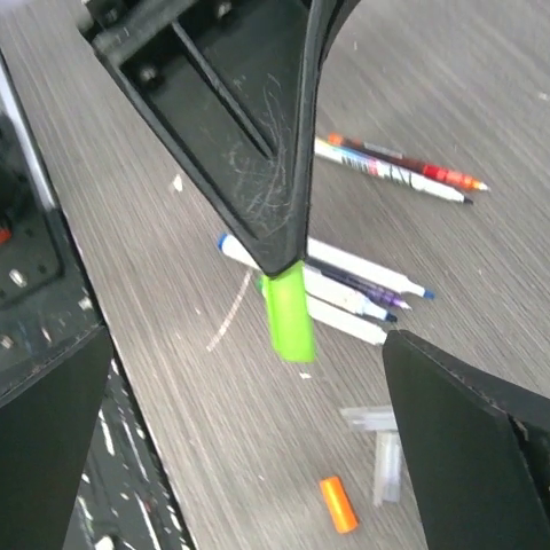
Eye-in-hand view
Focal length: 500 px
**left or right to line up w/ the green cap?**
right

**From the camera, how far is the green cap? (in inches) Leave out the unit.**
6.2

